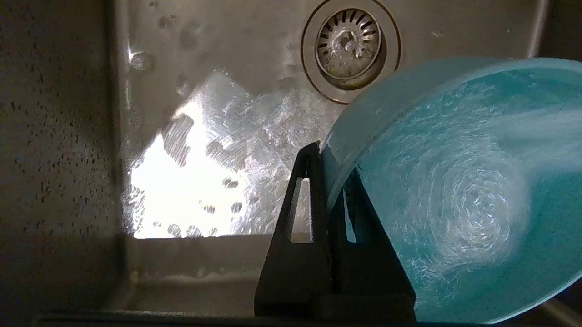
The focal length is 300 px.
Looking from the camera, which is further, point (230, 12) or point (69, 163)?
point (230, 12)

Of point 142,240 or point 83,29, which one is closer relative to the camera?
point 83,29

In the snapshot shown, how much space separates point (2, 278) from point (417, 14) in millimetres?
400

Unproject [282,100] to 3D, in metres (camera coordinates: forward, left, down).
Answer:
(0.315, 0.009, -0.071)

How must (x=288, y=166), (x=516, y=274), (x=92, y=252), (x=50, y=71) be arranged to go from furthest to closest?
(x=288, y=166) > (x=92, y=252) > (x=50, y=71) > (x=516, y=274)

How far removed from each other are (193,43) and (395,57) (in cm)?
21.4

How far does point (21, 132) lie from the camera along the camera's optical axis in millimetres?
171

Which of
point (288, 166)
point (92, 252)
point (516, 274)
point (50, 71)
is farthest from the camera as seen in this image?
point (288, 166)

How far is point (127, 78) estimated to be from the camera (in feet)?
0.94

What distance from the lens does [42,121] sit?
0.19 meters

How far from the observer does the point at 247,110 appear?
1.017 feet

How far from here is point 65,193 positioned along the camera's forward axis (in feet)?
0.70

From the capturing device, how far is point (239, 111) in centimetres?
30.9

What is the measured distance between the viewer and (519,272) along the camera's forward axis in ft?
0.46

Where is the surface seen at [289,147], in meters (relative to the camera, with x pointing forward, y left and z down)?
(0.325, 0.002, -0.022)

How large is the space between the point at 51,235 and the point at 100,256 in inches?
2.92

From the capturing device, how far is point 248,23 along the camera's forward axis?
29.8 cm

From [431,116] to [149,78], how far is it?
0.27 metres

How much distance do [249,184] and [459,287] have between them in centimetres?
22.0

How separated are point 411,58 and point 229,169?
233mm

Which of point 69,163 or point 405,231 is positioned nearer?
point 405,231

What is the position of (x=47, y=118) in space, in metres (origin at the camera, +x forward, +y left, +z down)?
(0.194, 0.162, -0.032)

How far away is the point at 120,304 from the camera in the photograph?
0.957ft
